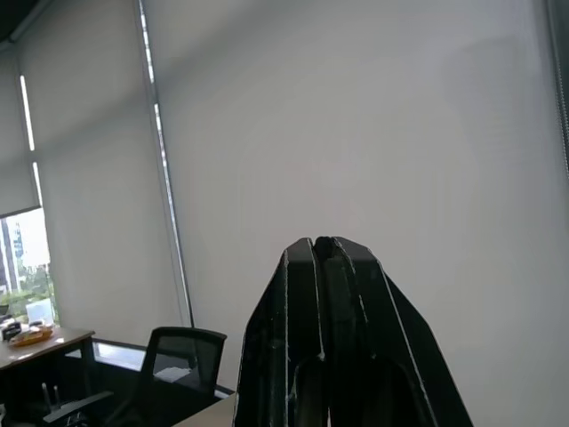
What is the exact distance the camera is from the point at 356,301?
68 mm

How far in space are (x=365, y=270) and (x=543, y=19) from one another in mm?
856

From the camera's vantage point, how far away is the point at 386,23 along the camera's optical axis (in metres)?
0.817

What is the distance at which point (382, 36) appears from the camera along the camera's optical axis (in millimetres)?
823

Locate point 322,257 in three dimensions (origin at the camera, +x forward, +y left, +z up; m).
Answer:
(0.085, -0.010, -0.011)

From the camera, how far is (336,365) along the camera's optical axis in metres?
0.062

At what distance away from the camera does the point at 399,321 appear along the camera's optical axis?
0.065 meters

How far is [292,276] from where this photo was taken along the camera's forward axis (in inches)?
2.97

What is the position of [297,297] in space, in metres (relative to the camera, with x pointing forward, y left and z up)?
(0.070, -0.004, -0.017)

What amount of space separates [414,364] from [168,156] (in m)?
1.400

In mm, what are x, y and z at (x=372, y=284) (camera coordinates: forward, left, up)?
(72, -19, -15)

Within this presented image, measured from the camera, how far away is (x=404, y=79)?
31.75 inches

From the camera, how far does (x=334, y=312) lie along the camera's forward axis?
6.8 cm

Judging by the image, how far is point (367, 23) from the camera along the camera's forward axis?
83.9cm
